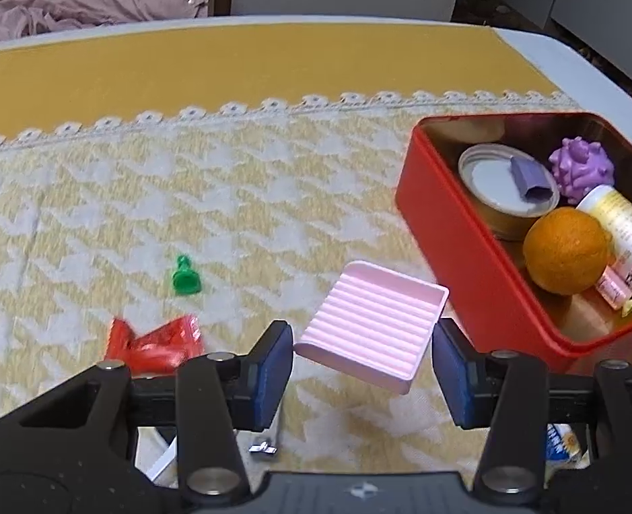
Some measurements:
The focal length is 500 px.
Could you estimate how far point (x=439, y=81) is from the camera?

47.7 cm

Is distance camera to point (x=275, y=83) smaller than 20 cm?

no

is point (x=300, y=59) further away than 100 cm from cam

no

